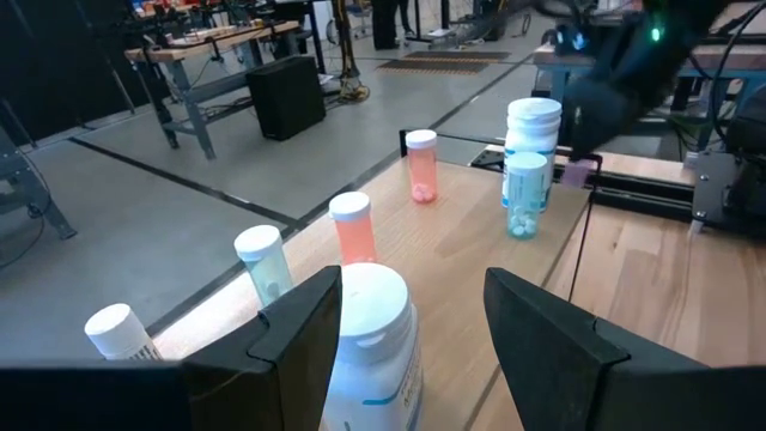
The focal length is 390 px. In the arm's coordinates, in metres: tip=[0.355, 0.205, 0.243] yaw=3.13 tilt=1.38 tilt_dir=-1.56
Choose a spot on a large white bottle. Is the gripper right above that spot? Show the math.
Large white bottle: pixel (372, 341)
Spot straight below the gripper: below the picture
Offset right in the picture ≈ -0.018 m
Offset up in the picture ≈ 0.008 m
Picture right, in the arm's axes = (cos(yaw), sin(yaw)) = (cos(3.13), sin(3.13)) = (-1.000, 0.012)
Picture up, in the arm's axes = (-sin(yaw), cos(yaw)) = (-0.012, -1.000)
Move = offset right × picture right + offset up × picture up = -0.018 × (-1.000, 0.012) + 0.008 × (-0.012, -1.000) = (0.018, -0.008) m
Goal = tip + move = (0.355, 0.205) + (0.018, -0.008) = (0.373, 0.197) m
Distance to move = √(0.018² + (-0.008)²) = 0.01970 m
Lined up (within 0.02 m)? 0.01970 < 0.02, so yes
